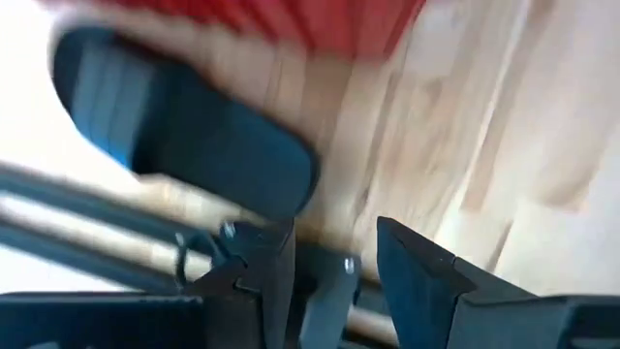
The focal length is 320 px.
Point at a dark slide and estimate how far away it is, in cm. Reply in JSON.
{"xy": [149, 111], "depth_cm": 25.7}
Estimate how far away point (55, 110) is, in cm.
29.0
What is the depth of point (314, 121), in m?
0.268
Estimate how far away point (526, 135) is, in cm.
24.6
